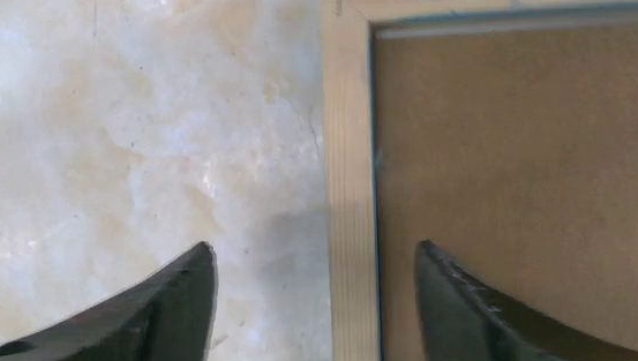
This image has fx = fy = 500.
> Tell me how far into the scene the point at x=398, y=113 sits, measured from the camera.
15.1 cm.
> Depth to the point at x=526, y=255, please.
14.9 cm.
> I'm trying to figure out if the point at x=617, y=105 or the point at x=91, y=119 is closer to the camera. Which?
The point at x=617, y=105.
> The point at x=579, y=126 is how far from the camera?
14.3 cm.
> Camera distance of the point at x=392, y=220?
15.5 cm.
